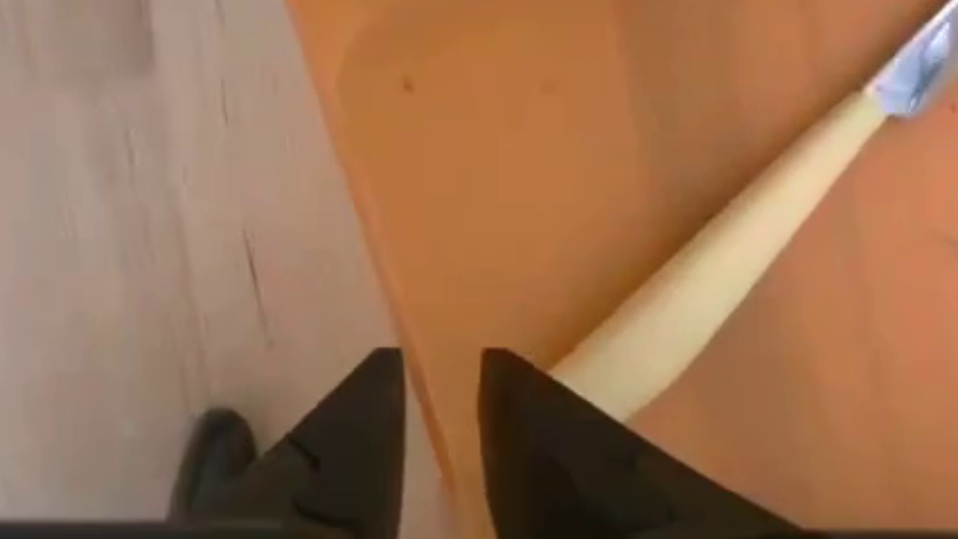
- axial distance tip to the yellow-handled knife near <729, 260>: 6.1 cm
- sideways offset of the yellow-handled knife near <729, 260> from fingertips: right: 6.9 cm
